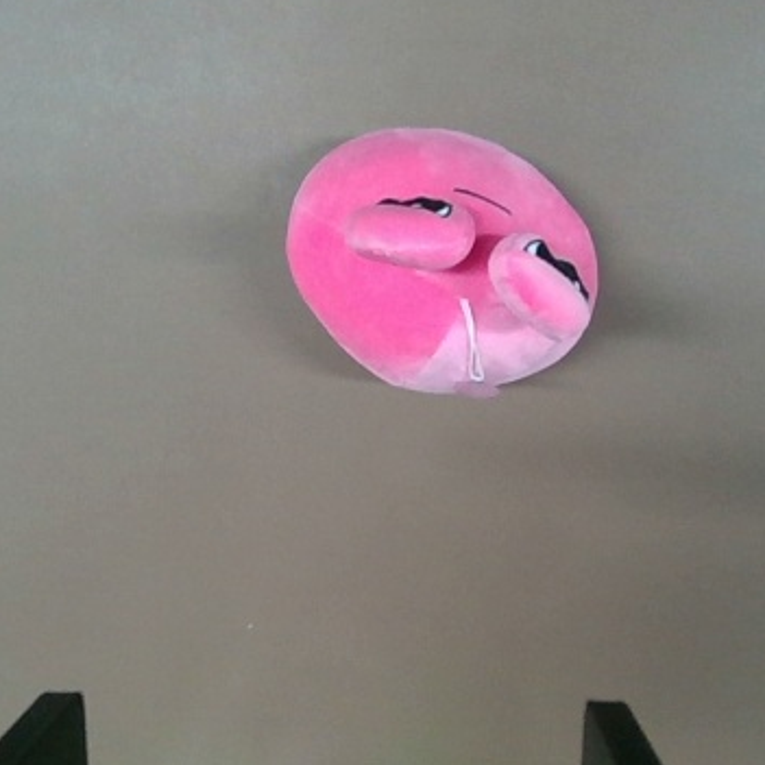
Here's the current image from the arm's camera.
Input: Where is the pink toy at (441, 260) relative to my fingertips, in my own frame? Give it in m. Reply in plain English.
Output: The three-part move needed to put the fingertips on the pink toy at (441, 260) is 0.035 m to the right, 0.123 m up and 0.243 m forward.
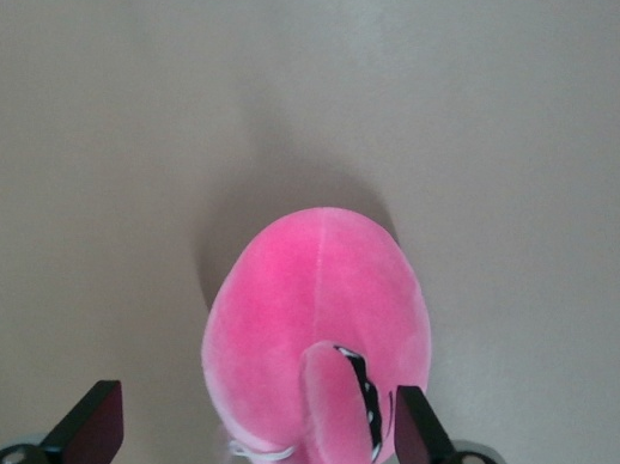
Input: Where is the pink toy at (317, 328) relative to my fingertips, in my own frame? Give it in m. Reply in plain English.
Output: The three-part move needed to put the fingertips on the pink toy at (317, 328) is 0.025 m to the right, 0.012 m up and 0.067 m forward.
